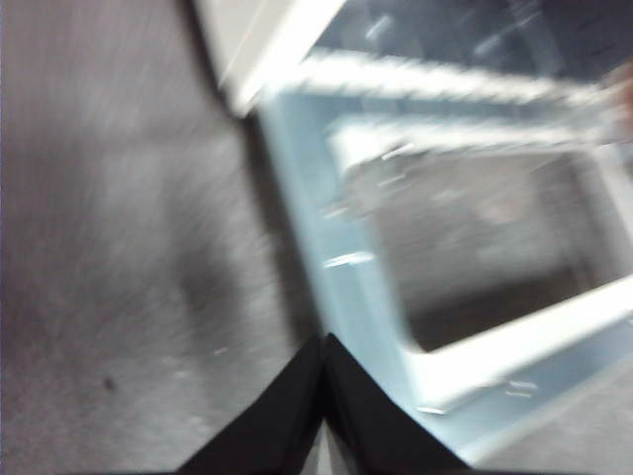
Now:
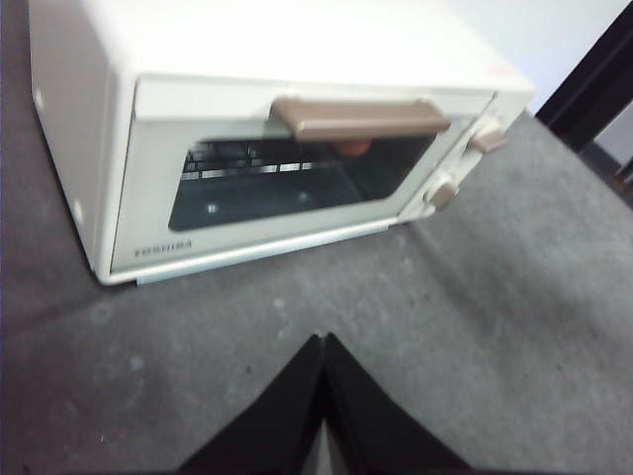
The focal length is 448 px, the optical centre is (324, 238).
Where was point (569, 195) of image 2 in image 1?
out of view
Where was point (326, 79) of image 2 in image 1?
out of view
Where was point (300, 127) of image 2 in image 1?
out of view
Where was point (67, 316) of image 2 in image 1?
[175, 151]
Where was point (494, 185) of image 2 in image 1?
out of view
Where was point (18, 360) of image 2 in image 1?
[101, 206]
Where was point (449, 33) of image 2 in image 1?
out of view
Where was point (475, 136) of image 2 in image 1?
out of view
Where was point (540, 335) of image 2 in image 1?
out of view
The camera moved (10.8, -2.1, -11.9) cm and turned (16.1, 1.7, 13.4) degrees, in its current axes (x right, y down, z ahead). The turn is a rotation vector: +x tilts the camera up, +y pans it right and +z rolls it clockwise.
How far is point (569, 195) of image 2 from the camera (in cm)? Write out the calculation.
Same point in image 1: out of view, so can't triangulate
Estimated depth ~ 79.3 cm
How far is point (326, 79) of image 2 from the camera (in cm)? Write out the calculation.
Same point in image 1: out of view, so can't triangulate
Estimated depth ~ 26.1 cm
